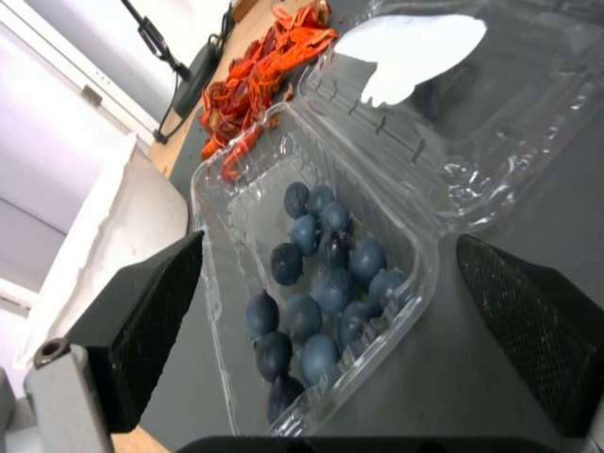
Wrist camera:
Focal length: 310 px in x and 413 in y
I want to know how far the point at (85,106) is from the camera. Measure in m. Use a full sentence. Measured from the camera, the point at (85,106) is 0.820 m away.
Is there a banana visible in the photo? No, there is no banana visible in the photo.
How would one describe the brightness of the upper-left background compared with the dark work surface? The upper-left background is bright and nearly washed out, whereas the work surface is much darker.
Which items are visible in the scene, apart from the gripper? Blueberries, clear plastic container, reddish-orange pile, black cable
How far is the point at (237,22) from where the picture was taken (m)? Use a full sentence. Measured from the camera, the point at (237,22) is 0.690 m away.
